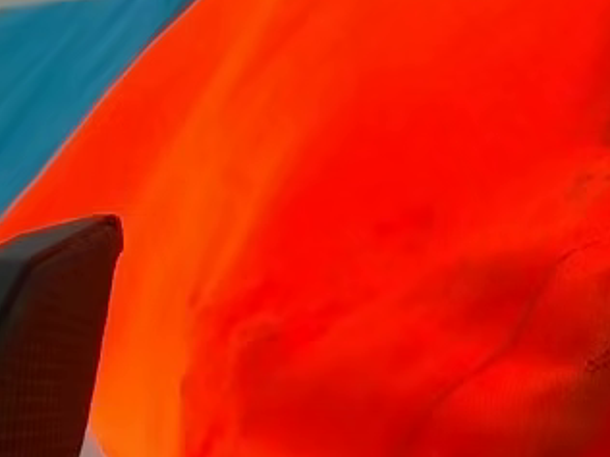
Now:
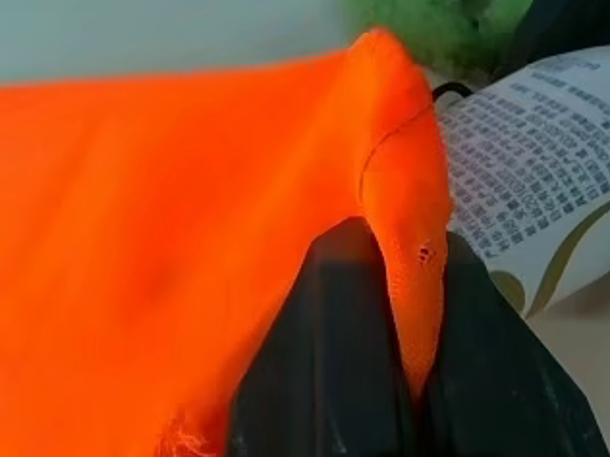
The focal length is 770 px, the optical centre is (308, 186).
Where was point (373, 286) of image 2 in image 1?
on the gripper
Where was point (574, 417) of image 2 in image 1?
on the gripper
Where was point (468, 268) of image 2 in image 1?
on the gripper
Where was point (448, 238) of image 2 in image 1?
on the gripper
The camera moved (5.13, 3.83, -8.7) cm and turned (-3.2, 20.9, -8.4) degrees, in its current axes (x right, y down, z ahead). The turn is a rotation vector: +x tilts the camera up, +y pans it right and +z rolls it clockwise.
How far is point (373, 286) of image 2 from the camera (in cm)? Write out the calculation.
Match in image 1: it moves with the camera, so can't triangulate
Depth ≈ 7.2 cm
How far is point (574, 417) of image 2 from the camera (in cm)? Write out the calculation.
Match in image 1: it moves with the camera, so can't triangulate
Depth ≈ 6.4 cm
